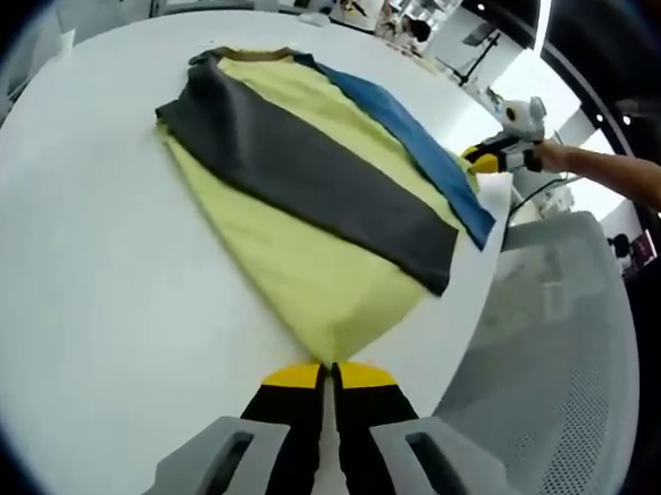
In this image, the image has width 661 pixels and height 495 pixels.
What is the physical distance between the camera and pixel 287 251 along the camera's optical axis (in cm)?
14.7

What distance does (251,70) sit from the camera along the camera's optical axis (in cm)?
24.0

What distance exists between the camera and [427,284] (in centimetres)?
18.1

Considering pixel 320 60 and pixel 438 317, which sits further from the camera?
pixel 320 60

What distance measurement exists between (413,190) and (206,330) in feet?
0.74

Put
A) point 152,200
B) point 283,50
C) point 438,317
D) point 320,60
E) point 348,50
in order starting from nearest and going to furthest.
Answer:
point 152,200
point 438,317
point 283,50
point 320,60
point 348,50

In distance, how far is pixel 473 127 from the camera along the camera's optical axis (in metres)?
0.61

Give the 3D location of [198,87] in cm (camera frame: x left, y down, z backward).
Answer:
(12.8, -15.4, -16.9)

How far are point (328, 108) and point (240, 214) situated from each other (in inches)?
7.07

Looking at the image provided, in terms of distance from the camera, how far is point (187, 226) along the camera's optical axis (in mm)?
131

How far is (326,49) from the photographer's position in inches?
17.85

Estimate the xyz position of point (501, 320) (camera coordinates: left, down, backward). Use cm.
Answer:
(-16.8, 7.1, -18.6)

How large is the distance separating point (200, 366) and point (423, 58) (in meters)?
2.24

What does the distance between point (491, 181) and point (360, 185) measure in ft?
1.20

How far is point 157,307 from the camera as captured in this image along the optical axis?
0.335ft

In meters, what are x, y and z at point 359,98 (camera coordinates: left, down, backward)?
(-0.038, -0.203, -0.282)

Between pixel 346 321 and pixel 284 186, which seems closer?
pixel 346 321

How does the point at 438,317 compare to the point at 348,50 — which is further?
the point at 348,50

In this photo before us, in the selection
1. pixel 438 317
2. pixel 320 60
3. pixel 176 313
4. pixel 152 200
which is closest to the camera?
pixel 176 313

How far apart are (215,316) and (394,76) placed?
0.69 m

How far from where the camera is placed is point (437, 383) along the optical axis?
0.470 ft

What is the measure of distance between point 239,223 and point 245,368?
0.09 m

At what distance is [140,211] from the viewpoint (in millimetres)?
121
